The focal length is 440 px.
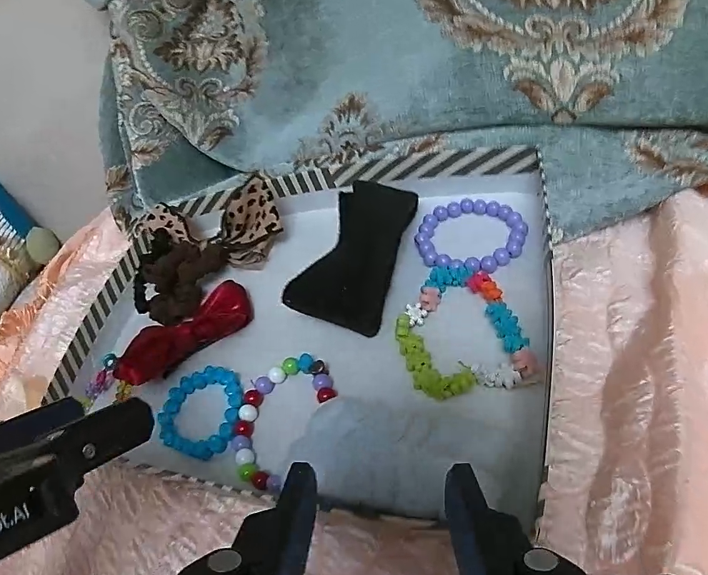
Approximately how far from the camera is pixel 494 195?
28.0 cm

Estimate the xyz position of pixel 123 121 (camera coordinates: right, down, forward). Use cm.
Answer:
(-23.1, -17.8, 38.4)

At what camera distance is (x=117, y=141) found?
16.45 inches

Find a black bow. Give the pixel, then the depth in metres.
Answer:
[356,269], 0.239 metres

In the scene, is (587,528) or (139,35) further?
(139,35)

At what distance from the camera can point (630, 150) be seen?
0.840ft

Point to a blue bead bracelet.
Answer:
(201, 412)

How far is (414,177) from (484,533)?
25.1 cm

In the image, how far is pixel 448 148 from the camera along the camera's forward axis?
30.9 centimetres

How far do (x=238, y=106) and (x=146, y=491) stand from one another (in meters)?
0.339

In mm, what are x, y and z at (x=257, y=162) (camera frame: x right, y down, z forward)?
(-90, -120, 398)

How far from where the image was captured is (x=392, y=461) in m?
0.143

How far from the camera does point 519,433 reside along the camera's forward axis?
16.7cm

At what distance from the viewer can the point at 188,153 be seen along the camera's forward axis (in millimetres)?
417

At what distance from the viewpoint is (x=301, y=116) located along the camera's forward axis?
36.9cm

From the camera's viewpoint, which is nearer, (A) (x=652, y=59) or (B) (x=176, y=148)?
(A) (x=652, y=59)

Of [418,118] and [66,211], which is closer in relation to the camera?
[418,118]

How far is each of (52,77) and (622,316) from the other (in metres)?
0.694

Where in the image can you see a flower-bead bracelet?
(461, 337)

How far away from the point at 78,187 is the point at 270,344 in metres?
0.549

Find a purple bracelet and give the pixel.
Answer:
(474, 234)

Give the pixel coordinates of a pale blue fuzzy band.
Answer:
(369, 430)
